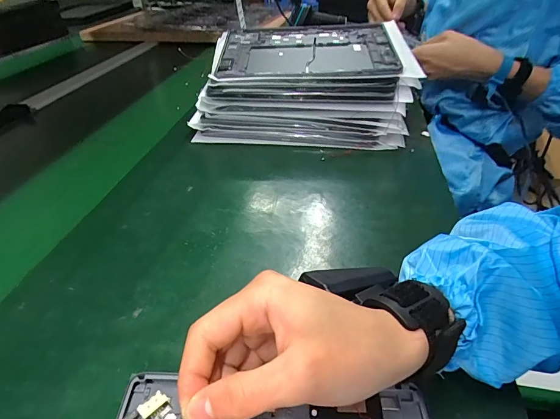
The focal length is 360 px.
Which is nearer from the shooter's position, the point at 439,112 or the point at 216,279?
the point at 216,279

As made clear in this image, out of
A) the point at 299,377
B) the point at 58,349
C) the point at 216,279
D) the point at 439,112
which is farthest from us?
the point at 439,112

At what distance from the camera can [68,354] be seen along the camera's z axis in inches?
10.29

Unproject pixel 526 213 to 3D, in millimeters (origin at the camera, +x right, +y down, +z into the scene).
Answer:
(191, 3, 281)

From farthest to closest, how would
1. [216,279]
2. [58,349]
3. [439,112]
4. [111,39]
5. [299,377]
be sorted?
[111,39] → [439,112] → [216,279] → [58,349] → [299,377]

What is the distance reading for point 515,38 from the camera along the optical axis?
58.5cm

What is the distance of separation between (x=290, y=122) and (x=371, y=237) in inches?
8.93

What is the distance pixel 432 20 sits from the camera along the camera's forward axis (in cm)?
66.6

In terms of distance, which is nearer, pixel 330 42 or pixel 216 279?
pixel 216 279

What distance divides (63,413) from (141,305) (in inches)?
3.40

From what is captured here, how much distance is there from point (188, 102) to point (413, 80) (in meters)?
0.339

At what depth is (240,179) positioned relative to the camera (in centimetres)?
44.6

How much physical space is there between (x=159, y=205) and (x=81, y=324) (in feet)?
0.507

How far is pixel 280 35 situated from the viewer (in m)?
0.586

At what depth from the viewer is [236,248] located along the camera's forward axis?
0.348 m

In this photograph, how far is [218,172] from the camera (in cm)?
46.9

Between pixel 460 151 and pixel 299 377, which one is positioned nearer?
pixel 299 377

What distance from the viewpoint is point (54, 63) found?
1103 millimetres

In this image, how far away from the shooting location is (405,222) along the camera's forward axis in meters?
0.381

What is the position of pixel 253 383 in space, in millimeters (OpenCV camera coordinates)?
(-11, 71, 148)

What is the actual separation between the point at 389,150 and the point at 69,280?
0.409m

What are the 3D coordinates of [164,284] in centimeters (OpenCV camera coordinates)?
(-10.0, 6.5, 31.4)

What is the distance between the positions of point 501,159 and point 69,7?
1.704 meters
